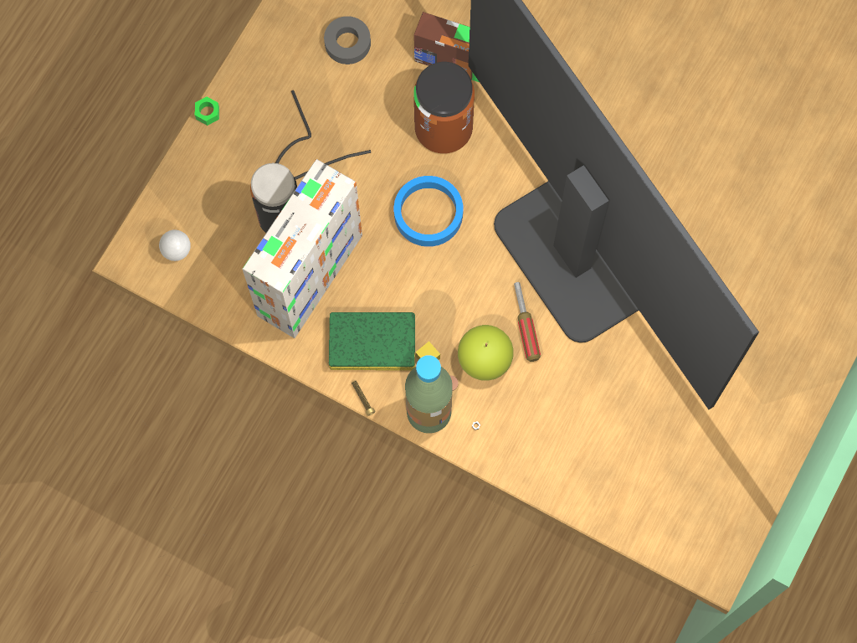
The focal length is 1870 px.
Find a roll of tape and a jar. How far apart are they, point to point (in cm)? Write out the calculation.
Roll of tape: pixel (428, 184), depth: about 256.6 cm
Jar: pixel (443, 107), depth: about 245.9 cm
Offset in the image plane: about 9.6 cm
Depth offset = 256.6 - 245.9 = 10.7 cm
Straight-line distance = sqrt(offset in the image plane^2 + depth offset^2) = sqrt(9.6^2 + 10.7^2) = 14.4 cm
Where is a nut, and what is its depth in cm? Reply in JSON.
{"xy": [205, 104], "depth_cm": 260.6}
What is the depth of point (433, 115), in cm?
247.0
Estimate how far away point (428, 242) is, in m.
2.539
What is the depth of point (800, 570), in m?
3.176
